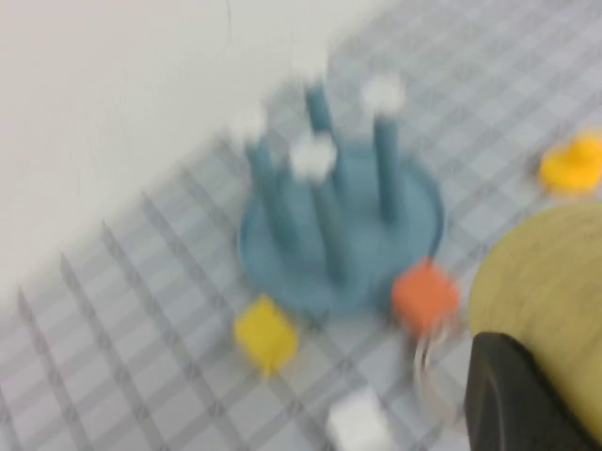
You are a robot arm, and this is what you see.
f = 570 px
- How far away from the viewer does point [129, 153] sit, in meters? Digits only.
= 0.567
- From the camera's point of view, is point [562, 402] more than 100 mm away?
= Nope.
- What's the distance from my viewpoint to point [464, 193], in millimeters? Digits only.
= 521
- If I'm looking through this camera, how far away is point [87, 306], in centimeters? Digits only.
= 53.2
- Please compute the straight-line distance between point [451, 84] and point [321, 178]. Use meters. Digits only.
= 0.292
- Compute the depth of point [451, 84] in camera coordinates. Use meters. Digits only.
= 0.607
